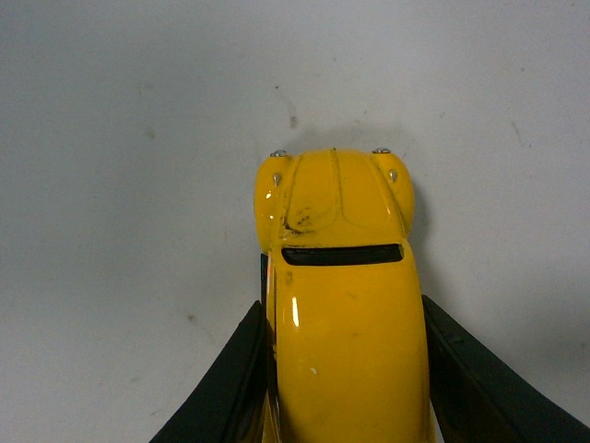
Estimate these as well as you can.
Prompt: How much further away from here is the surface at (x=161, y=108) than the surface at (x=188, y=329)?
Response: ~2.1 cm

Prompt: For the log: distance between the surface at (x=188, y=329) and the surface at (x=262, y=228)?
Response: ~4.2 cm

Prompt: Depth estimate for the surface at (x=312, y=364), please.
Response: ~8.0 cm

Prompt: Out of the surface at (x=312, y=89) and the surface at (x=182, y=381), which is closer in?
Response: The surface at (x=182, y=381)

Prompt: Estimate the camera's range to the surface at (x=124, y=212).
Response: ~12.5 cm

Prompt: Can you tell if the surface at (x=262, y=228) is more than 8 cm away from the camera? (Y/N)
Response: Y

